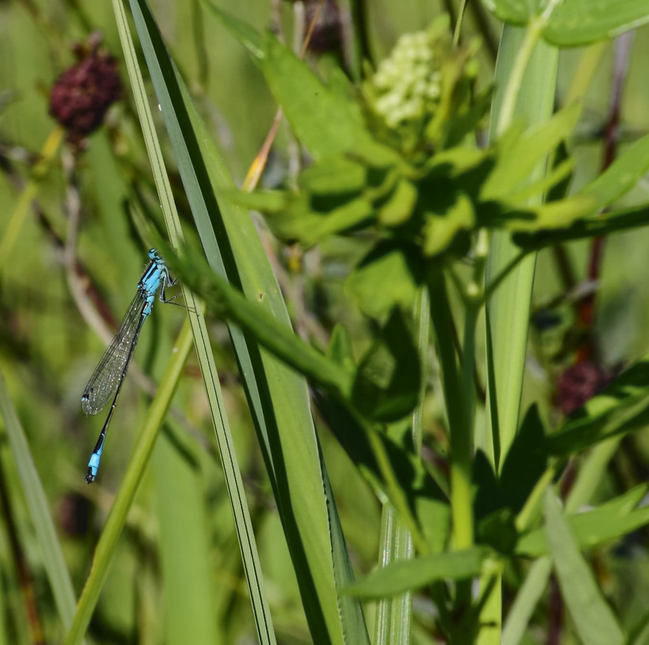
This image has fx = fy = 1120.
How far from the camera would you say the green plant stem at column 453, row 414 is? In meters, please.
about 0.163 m
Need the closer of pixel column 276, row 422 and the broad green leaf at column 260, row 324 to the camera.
the broad green leaf at column 260, row 324
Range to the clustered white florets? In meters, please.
about 0.148 m
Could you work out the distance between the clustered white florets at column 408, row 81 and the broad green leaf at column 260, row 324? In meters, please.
about 0.038 m
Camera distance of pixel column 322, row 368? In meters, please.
about 0.159 m
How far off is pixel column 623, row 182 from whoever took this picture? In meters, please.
about 0.160 m
